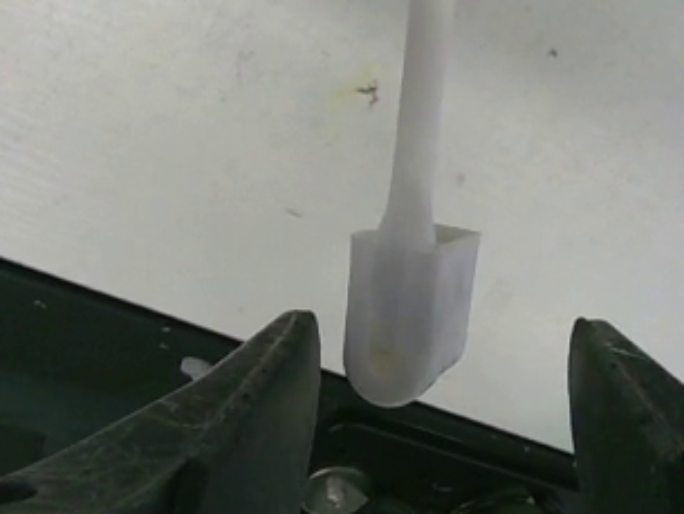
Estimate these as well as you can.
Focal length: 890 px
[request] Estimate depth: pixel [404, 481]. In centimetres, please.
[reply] 36.4 cm.
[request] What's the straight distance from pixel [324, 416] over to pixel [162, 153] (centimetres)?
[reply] 12.8 cm.
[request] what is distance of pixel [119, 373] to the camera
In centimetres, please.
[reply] 33.4 cm.
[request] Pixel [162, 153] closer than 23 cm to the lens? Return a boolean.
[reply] False
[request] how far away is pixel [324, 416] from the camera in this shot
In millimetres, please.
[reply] 356 mm.
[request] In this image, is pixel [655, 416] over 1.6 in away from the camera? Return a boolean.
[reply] True
